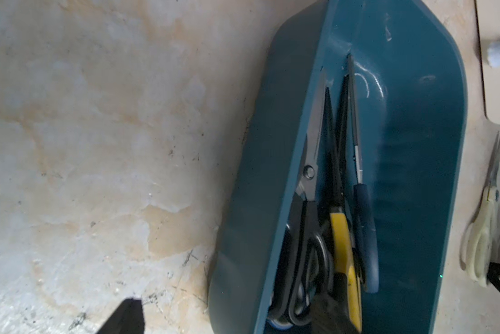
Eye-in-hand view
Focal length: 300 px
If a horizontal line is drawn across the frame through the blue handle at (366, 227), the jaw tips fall below it.
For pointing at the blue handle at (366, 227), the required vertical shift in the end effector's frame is down.
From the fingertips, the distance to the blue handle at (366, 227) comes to 0.149 meters.
